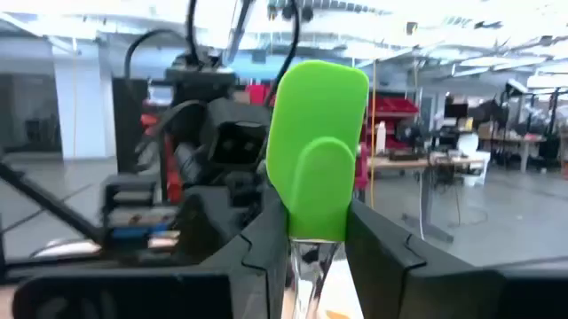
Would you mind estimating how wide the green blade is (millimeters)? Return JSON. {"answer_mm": 29}
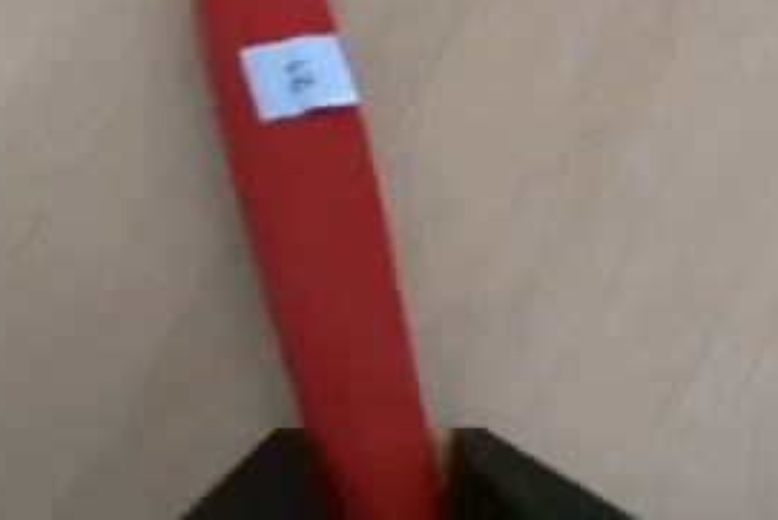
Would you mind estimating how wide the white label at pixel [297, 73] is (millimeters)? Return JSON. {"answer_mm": 10}
